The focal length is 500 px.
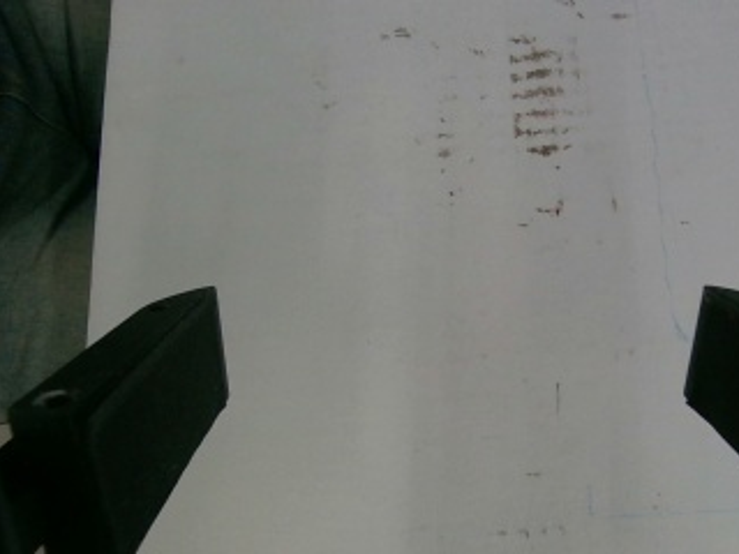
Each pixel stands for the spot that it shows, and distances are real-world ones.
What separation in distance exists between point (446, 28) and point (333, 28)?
64 millimetres

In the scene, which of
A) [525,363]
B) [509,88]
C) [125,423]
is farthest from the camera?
[509,88]

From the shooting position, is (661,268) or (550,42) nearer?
(661,268)

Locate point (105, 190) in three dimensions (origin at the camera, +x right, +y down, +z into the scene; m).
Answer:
(-0.139, -0.046, 0.277)

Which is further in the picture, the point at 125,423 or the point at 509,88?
the point at 509,88

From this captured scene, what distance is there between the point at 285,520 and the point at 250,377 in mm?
71

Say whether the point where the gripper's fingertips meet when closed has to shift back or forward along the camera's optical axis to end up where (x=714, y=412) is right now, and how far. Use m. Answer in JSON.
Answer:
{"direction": "back", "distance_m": 0.027}

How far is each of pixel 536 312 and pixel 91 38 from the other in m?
0.42

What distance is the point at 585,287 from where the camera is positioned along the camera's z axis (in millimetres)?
255

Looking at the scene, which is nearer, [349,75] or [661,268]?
[661,268]

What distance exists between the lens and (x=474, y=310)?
0.26 m

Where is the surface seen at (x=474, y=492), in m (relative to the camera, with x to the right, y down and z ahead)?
(0.052, 0.106, 0.243)

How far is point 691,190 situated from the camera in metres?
0.26

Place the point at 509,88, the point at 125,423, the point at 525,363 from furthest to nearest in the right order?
the point at 509,88 > the point at 525,363 > the point at 125,423

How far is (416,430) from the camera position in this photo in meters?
0.25

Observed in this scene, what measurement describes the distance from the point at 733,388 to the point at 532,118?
0.22 metres

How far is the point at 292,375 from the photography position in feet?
0.84

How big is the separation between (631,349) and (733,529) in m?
0.10

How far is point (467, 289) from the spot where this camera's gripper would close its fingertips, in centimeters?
15.1

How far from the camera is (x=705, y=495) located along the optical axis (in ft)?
0.78

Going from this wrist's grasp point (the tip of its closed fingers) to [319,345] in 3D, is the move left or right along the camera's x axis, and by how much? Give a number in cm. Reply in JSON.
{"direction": "left", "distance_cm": 4.3}

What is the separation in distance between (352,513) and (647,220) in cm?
21.5

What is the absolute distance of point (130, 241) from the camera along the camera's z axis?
10.72 inches

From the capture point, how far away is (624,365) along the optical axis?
0.25 m

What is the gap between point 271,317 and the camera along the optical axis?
0.861ft

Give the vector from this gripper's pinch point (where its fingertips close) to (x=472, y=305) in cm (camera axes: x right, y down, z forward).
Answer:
(3.5, 0.9, 14.6)

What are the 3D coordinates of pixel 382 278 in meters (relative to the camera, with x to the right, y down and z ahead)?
(0.007, 0.001, 0.262)
